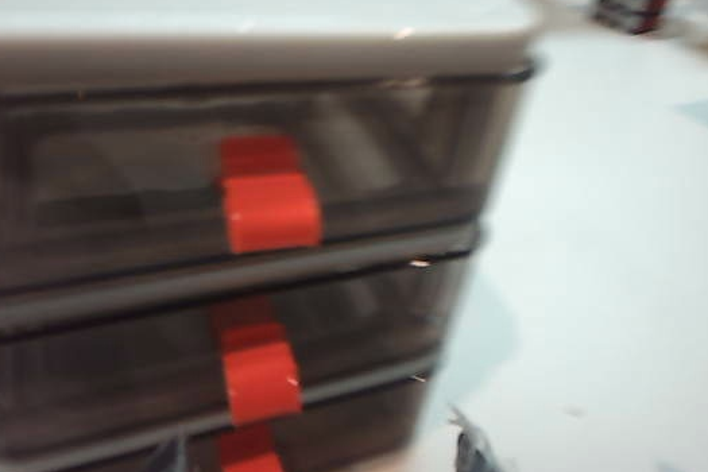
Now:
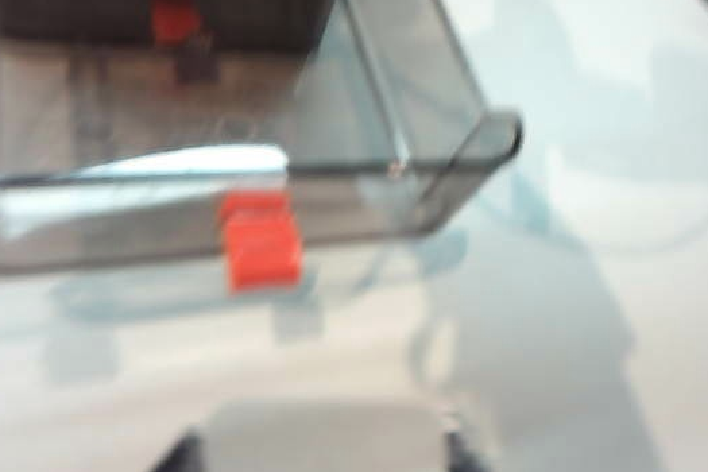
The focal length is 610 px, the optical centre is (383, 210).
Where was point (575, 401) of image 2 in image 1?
out of view
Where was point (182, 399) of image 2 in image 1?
out of view
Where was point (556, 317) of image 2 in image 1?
out of view
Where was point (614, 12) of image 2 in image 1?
[666, 213]
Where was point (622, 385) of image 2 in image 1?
out of view
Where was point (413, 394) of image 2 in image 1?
out of view
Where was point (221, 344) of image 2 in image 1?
out of view
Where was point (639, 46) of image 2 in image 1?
out of view
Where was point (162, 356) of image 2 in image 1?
out of view
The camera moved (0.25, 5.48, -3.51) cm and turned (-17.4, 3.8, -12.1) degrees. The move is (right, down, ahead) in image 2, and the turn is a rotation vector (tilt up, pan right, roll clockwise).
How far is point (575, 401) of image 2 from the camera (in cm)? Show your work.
Same point in image 1: out of view, so can't triangulate
Estimated depth ≈ 23.5 cm
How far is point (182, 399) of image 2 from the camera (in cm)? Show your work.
Same point in image 1: out of view, so can't triangulate
Estimated depth ≈ 18.6 cm
